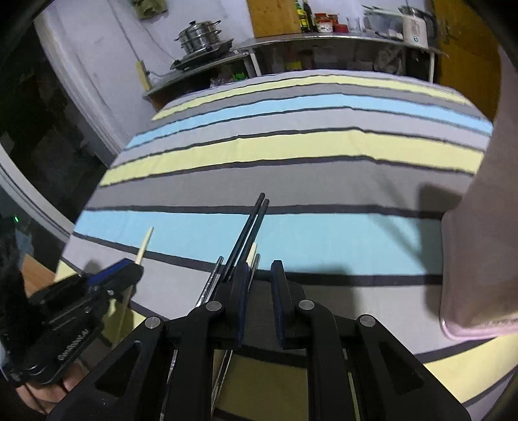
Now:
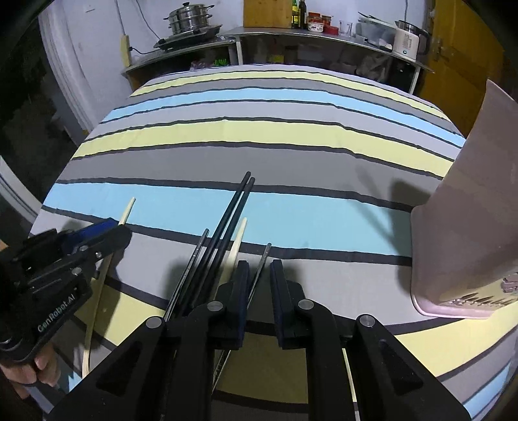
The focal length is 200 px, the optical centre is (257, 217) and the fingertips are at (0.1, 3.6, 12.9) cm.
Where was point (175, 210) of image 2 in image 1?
[192, 237]
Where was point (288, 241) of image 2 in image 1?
[304, 264]
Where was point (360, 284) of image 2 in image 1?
[382, 312]
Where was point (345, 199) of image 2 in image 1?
[366, 213]
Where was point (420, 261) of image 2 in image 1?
[452, 277]
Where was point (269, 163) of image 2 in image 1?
[285, 181]
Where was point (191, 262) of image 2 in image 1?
[205, 290]
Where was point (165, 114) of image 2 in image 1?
[182, 138]
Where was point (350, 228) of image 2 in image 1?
[372, 248]
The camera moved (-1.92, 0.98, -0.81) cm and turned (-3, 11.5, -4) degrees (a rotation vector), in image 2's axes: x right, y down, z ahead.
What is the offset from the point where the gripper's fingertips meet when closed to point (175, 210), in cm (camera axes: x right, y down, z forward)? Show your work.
Match in image 1: (192, 237)
Lens distortion: small
Corrected for the turn = (192, 237) rotated by (3, -11.5, 4) degrees = (143, 221)
Parallax in x = 143 - 175 = -32 px
Pixels from centre = 143 - 257 = -114 px
Depth = (focal length * move right - pixels from centre * move ahead) / parallax = (200 * (-1.92) - (-114) * (-0.81)) / (-32) = (-384 - 92.34) / (-32) = -476.34 / (-32) = 14.9 cm
Right of the camera: about -6.5 cm
Down from the camera: about -0.5 cm
Offset = (right, down, depth) - fingertips = (-6.5, -0.5, 14.9) - (0.1, 3.6, 12.9) = (-6.6, -4.1, 2.0) cm
If I closed now, would that point be between the fingertips? no
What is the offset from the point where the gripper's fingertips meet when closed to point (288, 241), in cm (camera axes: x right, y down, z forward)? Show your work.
Match in image 1: (304, 264)
Lens distortion: small
Corrected for the turn = (304, 264) rotated by (3, -11.5, 4) degrees = (260, 254)
Parallax in x = 260 - 288 = -28 px
Pixels from centre = 260 - 257 = 3 px
Depth = (focal length * move right - pixels from centre * move ahead) / parallax = (200 * (-1.92) - 3 * (-0.81)) / (-28) = (-384 - (-2.43)) / (-28) = -381.57 / (-28) = 13.6 cm
Right of the camera = (x - centre x) * depth / focal length = (288 - 257) * 13.6 / 200 = 2.1 cm
Down from the camera = (y - centre y) * depth / focal length = (241 - 217) * 13.6 / 200 = 1.6 cm
Offset = (right, down, depth) - fingertips = (2.1, 1.6, 13.6) - (0.1, 3.6, 12.9) = (2.0, -2.0, 0.7) cm
If I closed now, would that point be between the fingertips? maybe
